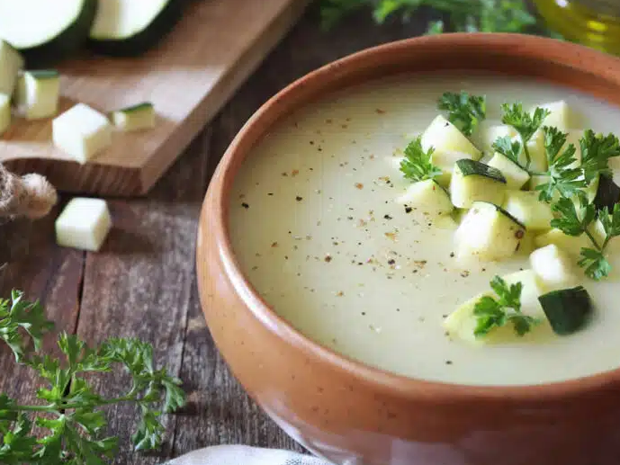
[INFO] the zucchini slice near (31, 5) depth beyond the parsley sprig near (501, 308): 0.20m
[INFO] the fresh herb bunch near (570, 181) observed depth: 0.46m
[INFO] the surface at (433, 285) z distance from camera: 0.45m
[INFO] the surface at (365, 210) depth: 0.47m
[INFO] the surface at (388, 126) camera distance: 0.50m
